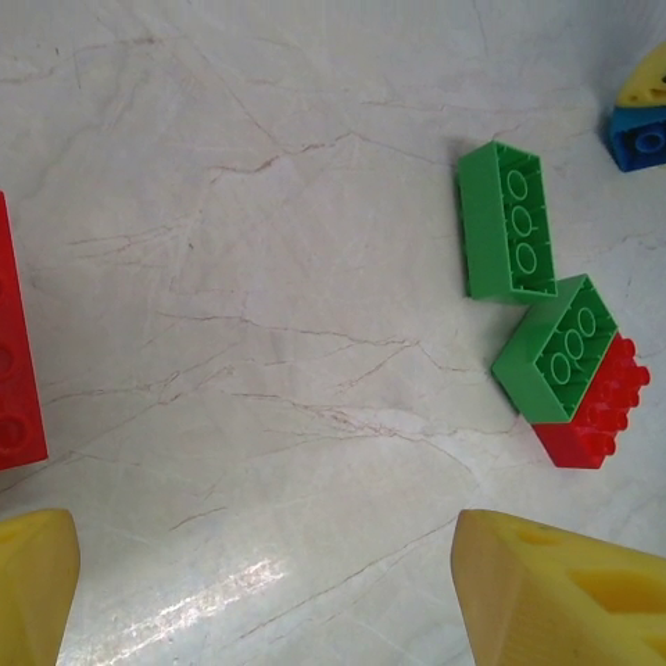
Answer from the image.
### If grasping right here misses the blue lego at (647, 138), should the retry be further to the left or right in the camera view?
right

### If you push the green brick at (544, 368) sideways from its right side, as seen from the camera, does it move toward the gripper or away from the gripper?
toward the gripper

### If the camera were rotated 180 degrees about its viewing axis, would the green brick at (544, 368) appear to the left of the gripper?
yes

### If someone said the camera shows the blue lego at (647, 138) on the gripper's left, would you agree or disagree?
disagree

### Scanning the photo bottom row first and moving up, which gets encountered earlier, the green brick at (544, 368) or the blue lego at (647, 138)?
the green brick

